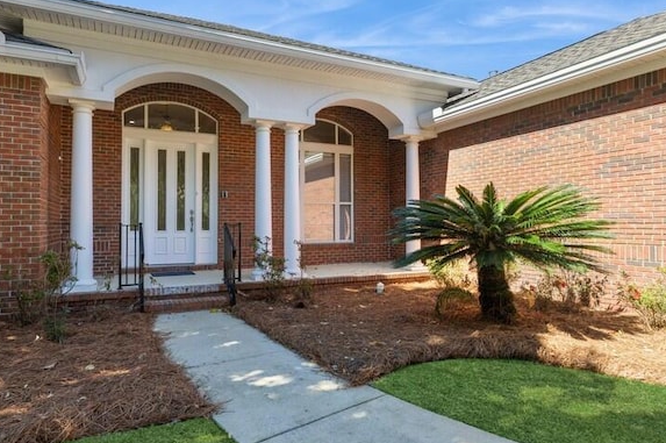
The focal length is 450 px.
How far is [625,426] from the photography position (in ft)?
9.33

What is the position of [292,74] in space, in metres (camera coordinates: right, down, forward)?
(-0.67, -2.41, 7.28)

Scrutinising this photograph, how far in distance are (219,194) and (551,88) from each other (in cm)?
571

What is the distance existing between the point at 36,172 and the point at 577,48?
335 inches

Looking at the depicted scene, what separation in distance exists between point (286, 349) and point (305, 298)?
1.97 meters

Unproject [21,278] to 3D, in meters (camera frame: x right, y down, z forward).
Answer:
(-3.63, 0.66, 5.09)

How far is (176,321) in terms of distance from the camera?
5354 mm

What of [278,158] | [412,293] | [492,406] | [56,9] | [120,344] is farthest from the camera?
[278,158]

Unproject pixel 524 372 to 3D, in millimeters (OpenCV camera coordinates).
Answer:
(1605, 1265, 3806)

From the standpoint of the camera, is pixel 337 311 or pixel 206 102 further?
pixel 206 102

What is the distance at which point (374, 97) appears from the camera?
812 cm

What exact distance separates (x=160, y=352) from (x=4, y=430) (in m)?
1.62

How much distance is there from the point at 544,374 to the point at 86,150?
5907mm

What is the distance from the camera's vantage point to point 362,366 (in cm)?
367

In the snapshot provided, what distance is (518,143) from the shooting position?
23.9 ft

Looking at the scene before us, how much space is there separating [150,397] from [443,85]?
7.42 metres

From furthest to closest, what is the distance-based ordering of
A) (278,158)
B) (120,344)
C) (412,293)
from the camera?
(278,158) → (412,293) → (120,344)

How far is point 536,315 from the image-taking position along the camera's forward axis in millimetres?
5640

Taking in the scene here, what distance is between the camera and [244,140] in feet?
27.9

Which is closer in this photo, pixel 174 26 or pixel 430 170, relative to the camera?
pixel 174 26

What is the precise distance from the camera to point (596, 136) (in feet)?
20.2

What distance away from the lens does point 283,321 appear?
5.19m

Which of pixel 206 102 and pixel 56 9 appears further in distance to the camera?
pixel 206 102
